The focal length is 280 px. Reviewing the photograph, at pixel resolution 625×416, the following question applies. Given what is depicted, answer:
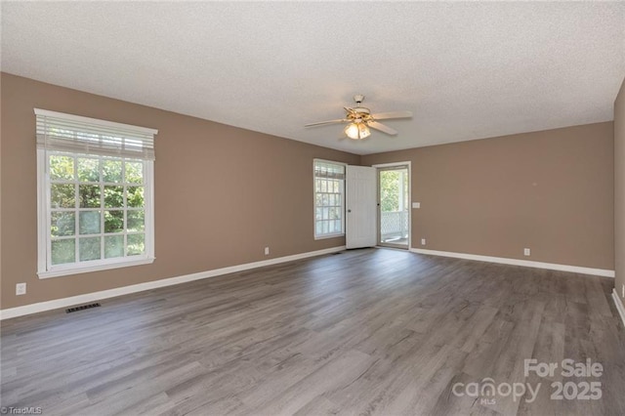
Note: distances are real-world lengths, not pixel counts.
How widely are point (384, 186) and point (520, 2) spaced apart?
287 inches

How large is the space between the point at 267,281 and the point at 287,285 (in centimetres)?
39

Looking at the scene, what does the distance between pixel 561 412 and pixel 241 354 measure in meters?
2.10

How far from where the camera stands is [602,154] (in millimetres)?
4551

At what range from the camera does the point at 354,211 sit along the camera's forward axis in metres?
7.08

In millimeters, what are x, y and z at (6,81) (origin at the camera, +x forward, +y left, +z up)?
(2912, 3148, 1300)

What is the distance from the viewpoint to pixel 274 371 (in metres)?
2.04

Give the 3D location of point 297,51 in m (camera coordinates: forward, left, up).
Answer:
(2.48, 0.13, 1.37)

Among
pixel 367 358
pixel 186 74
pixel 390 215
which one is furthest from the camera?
pixel 390 215

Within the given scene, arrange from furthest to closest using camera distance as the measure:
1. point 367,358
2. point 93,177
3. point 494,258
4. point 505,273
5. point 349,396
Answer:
point 494,258 → point 505,273 → point 93,177 → point 367,358 → point 349,396

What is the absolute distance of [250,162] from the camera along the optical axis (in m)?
5.14

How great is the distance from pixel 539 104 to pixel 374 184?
160 inches

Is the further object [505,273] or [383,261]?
[383,261]

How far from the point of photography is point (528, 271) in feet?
15.8

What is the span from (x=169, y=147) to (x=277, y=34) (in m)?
2.64

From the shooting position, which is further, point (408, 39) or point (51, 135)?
point (51, 135)

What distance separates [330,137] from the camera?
566cm

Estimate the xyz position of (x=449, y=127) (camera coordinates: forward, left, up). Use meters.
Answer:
(4.89, -2.37, 1.39)

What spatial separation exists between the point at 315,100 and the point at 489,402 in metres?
3.36

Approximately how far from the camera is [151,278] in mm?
3947

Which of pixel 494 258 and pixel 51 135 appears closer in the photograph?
pixel 51 135

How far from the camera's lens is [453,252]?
6145mm

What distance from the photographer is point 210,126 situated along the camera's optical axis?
4.58m
